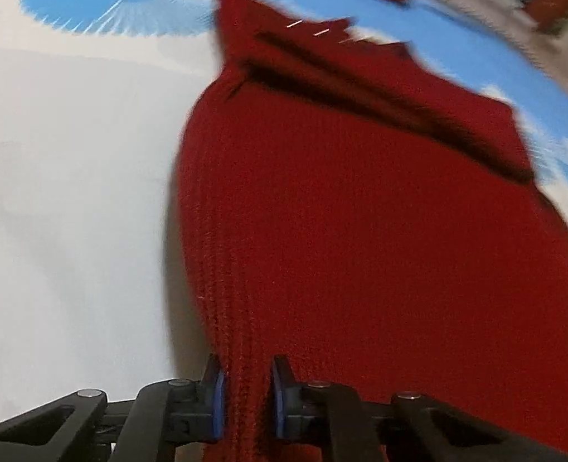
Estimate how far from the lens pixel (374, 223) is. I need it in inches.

9.9 inches

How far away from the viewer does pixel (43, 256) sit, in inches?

7.5 inches

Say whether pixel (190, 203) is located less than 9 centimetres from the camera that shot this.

Nope

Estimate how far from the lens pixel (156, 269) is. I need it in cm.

21.0 centimetres

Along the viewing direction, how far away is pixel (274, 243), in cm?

20.9 centimetres

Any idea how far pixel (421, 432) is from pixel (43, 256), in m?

0.194 metres

